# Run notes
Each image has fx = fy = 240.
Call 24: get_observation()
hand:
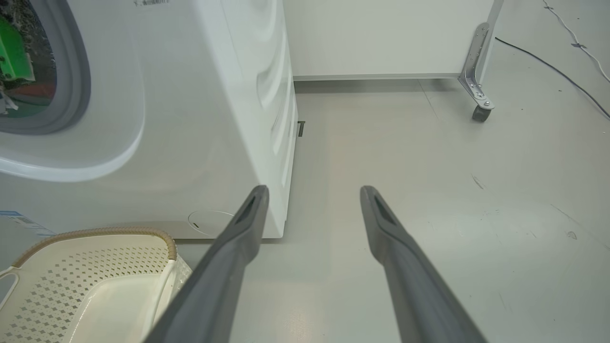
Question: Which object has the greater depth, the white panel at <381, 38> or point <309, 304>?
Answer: the white panel at <381, 38>

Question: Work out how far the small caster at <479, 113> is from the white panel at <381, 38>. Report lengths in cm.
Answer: approximately 35.9 centimeters

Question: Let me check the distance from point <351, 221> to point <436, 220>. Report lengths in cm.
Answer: approximately 17.1 centimeters

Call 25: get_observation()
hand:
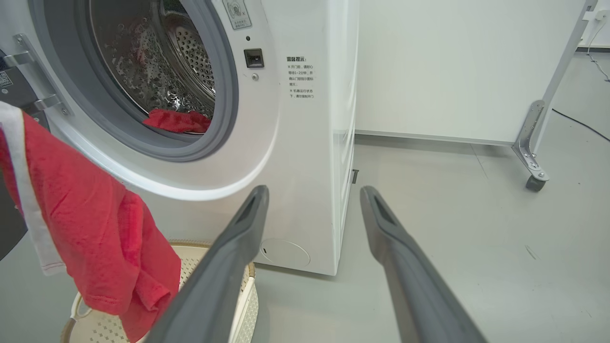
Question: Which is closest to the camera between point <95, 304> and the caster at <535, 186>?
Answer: point <95, 304>

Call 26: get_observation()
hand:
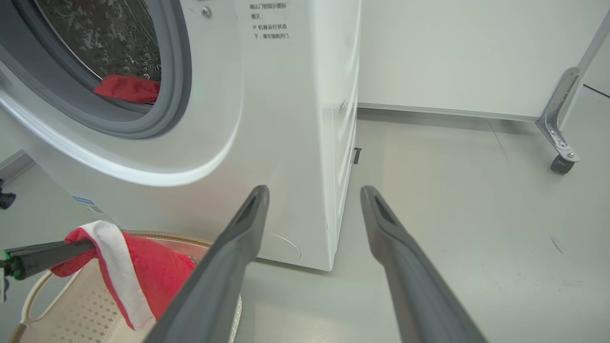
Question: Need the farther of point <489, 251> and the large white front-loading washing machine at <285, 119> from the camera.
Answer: point <489, 251>

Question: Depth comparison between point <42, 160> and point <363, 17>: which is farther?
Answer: point <363, 17>

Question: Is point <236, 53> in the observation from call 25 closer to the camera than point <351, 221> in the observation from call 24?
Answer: yep

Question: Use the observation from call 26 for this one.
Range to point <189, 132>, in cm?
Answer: approximately 28.6 centimeters

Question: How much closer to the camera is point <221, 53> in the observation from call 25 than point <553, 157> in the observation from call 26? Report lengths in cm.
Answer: 35.9 centimeters

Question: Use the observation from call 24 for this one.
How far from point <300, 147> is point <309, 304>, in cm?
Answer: approximately 39.1 centimeters

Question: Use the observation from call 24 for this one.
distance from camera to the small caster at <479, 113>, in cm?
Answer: approximately 66.2 centimeters

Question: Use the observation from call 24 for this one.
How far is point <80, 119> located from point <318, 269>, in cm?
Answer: approximately 40.8 centimeters

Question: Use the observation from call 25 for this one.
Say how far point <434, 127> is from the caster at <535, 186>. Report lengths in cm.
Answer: approximately 33.1 centimeters

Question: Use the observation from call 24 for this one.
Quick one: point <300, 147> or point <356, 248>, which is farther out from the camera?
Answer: point <300, 147>

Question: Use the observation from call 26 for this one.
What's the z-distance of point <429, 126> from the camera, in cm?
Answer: approximately 77.6 centimeters

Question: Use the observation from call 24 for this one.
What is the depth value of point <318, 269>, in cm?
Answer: approximately 42.3 centimeters

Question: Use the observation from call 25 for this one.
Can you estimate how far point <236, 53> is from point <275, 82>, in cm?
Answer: approximately 5.6 centimeters

